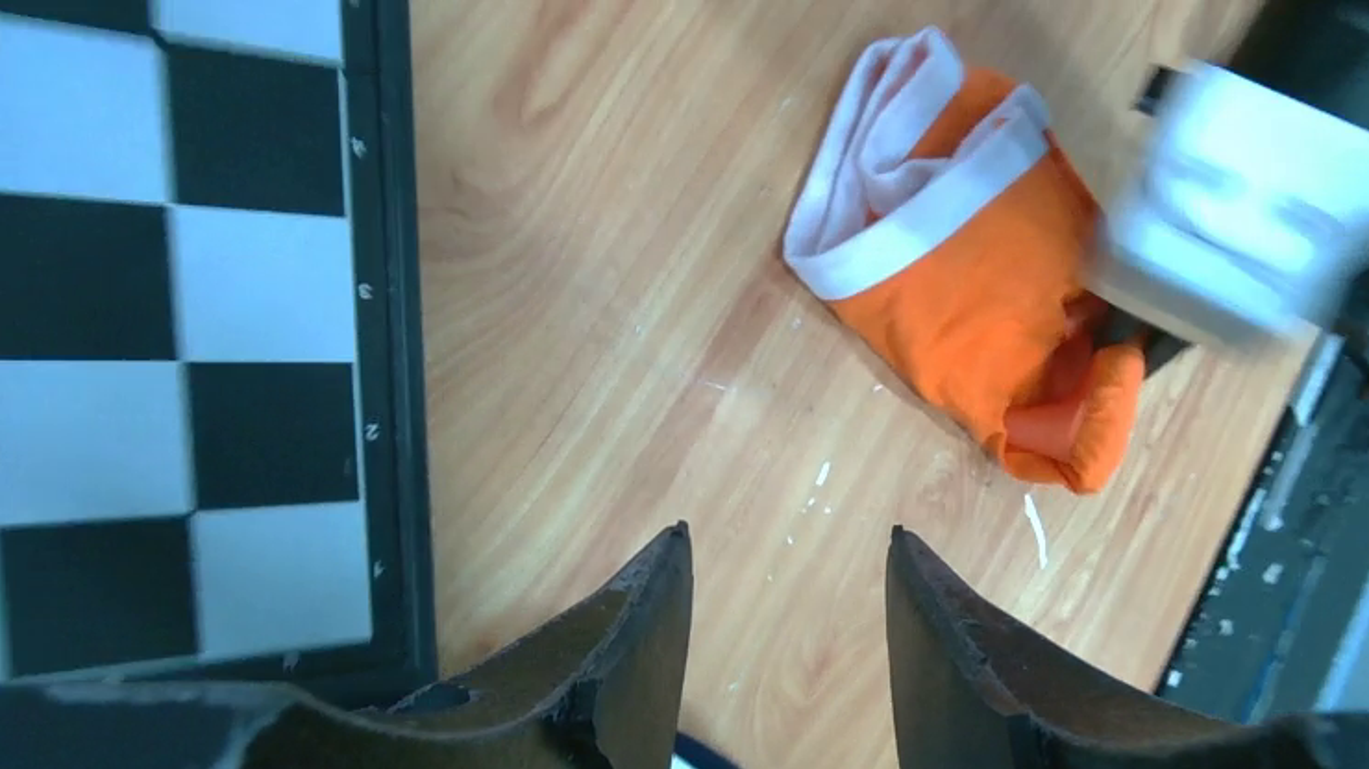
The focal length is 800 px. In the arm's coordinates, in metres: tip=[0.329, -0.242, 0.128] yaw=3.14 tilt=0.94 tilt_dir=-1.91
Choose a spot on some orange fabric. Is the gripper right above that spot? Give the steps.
Orange fabric: at (975, 322)
Where the gripper would land: (636, 496)
Gap right in the picture ≈ 0.118 m
Gap up in the picture ≈ 0.061 m
Picture right, in the arm's axes = (cos(yaw), sin(yaw)) = (cos(3.14), sin(3.14)) = (-1.000, 0.002)
Picture up, in the arm's axes = (-sin(yaw), cos(yaw)) = (-0.002, -1.000)
Move = gap right × picture right + gap up × picture up = 0.118 × (-1.000, 0.002) + 0.061 × (-0.002, -1.000) = (-0.118, -0.061) m
Goal = tip + move = (0.329, -0.242) + (-0.118, -0.061) = (0.211, -0.303) m
Distance to move = √((-0.118)² + (-0.061)²) = 0.133 m
Lined up (within 0.02 m)? 0.133 ≥ 0.02, so no
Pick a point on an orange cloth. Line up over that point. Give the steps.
Orange cloth: at (937, 239)
Where the gripper would land: (636, 496)
Gap right in the picture ≈ 0.092 m
Gap up in the picture ≈ 0.085 m
Picture right, in the arm's axes = (cos(yaw), sin(yaw)) = (cos(3.14), sin(3.14)) = (-1.000, 0.002)
Picture up, in the arm's axes = (-sin(yaw), cos(yaw)) = (-0.002, -1.000)
Move = gap right × picture right + gap up × picture up = 0.092 × (-1.000, 0.002) + 0.085 × (-0.002, -1.000) = (-0.092, -0.085) m
Goal = tip + move = (0.329, -0.242) + (-0.092, -0.085) = (0.237, -0.327) m
Distance to move = √((-0.092)² + (-0.085)²) = 0.125 m
Lined up already (within 0.02 m)? 0.125 ≥ 0.02, so no
